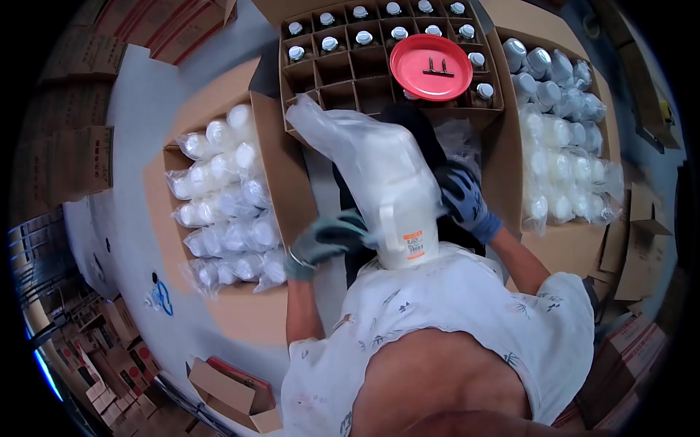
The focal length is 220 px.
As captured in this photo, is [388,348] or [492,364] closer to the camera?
[492,364]

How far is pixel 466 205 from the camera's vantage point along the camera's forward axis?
0.33 metres

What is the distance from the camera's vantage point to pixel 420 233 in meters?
0.35

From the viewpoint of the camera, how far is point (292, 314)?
361mm

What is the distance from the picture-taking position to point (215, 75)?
2.448 feet

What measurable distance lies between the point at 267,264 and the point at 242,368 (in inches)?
54.45

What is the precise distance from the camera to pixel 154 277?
1363 millimetres

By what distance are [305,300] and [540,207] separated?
69.0 cm

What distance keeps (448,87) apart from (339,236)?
0.53m

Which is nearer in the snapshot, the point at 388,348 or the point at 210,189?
the point at 388,348

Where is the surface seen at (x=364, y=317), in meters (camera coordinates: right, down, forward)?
(0.017, 0.120, 0.250)

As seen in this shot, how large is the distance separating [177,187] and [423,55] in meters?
1.02

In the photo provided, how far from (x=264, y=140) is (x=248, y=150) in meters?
0.06

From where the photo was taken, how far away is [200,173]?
2.282 ft

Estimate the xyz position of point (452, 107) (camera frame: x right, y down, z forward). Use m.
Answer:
(0.314, -0.340, 0.580)

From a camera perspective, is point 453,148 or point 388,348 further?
point 453,148

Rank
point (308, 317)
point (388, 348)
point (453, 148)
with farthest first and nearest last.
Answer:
1. point (453, 148)
2. point (308, 317)
3. point (388, 348)

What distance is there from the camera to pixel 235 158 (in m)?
0.65

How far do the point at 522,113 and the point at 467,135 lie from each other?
21.4 cm

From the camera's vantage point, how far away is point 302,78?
658 millimetres

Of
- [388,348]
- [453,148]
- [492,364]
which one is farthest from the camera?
[453,148]

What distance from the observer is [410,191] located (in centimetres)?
29.8

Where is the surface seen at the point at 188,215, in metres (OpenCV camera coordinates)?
(-0.664, -0.006, 0.742)
